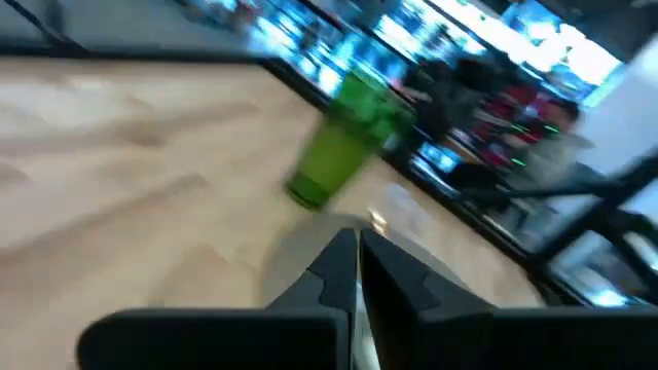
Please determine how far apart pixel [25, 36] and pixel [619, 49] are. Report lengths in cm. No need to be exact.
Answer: 386
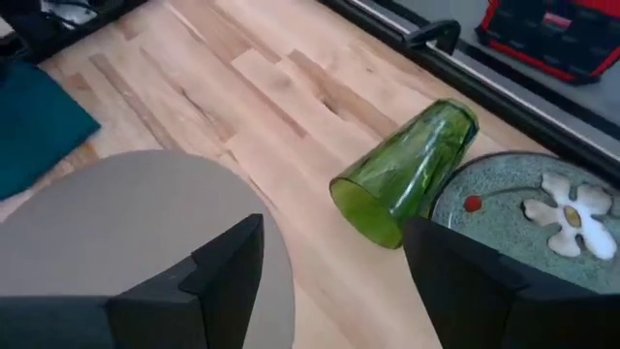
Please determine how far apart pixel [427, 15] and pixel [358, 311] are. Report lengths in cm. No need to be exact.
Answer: 176
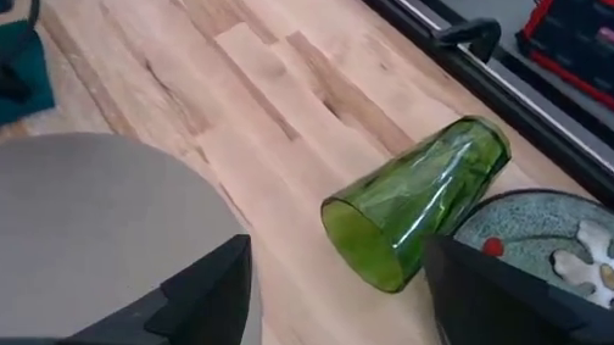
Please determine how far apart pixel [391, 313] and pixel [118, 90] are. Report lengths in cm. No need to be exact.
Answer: 36
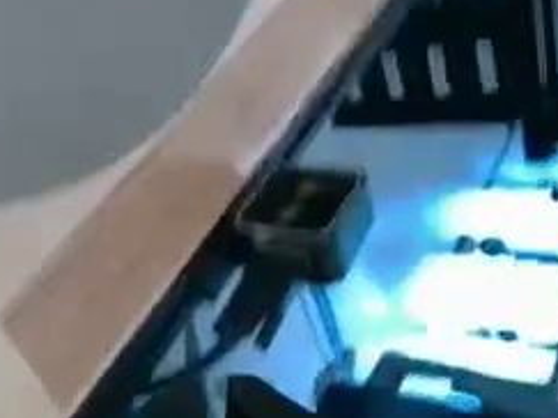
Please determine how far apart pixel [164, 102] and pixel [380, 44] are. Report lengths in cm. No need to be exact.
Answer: 20
